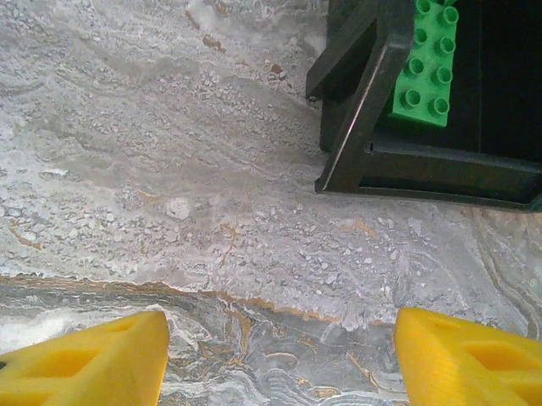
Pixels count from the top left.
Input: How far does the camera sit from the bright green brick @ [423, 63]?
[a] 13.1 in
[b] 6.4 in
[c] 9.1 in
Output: [b] 6.4 in
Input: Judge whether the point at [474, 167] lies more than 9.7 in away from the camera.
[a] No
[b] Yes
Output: [a] No
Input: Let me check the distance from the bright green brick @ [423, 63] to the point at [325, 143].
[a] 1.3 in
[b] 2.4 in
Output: [b] 2.4 in
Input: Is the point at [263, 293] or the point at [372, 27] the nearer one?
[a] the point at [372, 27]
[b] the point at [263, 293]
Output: [a] the point at [372, 27]
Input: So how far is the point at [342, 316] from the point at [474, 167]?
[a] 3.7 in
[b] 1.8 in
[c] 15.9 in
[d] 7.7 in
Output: [a] 3.7 in
